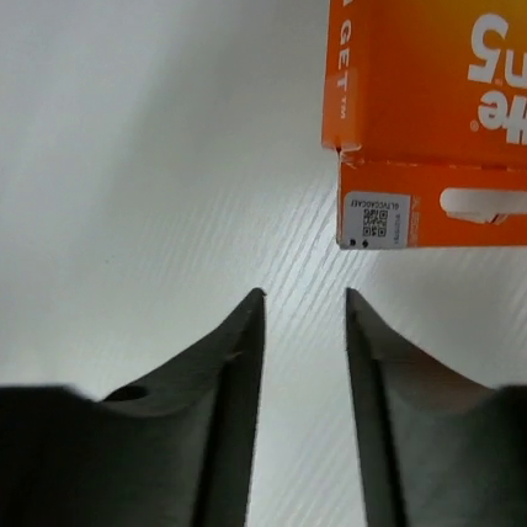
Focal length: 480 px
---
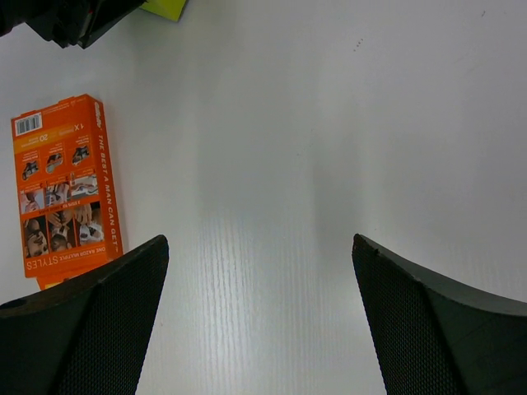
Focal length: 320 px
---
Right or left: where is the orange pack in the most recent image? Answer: Left.
